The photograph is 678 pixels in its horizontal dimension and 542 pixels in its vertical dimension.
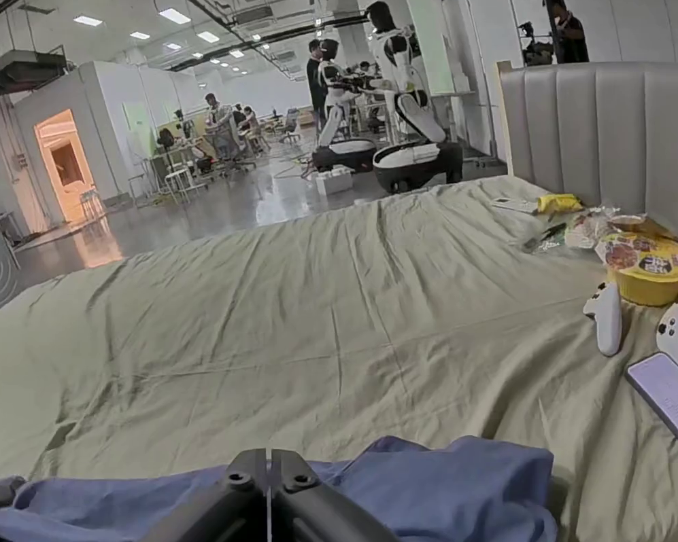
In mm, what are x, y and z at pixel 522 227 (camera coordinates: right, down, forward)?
(421, -99, 826)

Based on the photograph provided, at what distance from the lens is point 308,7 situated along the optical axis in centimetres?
688.1

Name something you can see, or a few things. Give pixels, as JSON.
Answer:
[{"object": "blue shirt", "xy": [426, 509]}, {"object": "headboard", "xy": [675, 134]}]

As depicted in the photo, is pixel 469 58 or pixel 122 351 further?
pixel 469 58

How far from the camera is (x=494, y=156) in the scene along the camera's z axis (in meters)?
3.526

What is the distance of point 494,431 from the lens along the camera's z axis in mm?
375

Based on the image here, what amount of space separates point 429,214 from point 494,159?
9.635 ft

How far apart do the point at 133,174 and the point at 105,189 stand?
2.170ft

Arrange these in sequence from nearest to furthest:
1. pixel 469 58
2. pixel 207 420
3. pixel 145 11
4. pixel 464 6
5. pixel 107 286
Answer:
pixel 207 420, pixel 107 286, pixel 464 6, pixel 469 58, pixel 145 11

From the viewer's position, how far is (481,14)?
2703 mm

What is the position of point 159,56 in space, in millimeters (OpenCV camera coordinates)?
(-3516, -4545, 6628)

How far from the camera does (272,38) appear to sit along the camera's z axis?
676.4cm

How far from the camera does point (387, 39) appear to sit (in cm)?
259.5

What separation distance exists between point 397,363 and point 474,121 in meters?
3.984

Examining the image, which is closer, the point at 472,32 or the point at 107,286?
the point at 107,286

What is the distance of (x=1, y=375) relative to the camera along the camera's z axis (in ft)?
2.023

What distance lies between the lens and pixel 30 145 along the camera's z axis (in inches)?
227.88

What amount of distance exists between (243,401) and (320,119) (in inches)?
172.84
